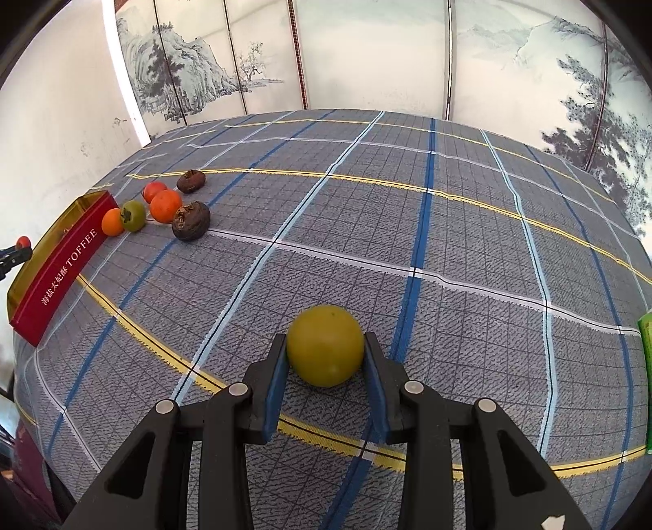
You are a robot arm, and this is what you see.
If you subtract the horizontal image position of the dark fruit at (191, 221) from that of the yellow-green fruit at (324, 345), measured from the left edge, is the result positive?
A. no
B. yes
B. yes
A point further along the ray from the yellow-green fruit at (324, 345) past the dark fruit at (191, 221) lies on which side of the dark fruit at (191, 221), left or right?
A. left
B. right
A. left
If the true camera distance of the yellow-green fruit at (324, 345) were mistakenly recorded as the distance of the red fruit at (153, 188), would the recorded value for the red fruit at (153, 188) be too low or too high?
A. too high
B. too low
B. too low
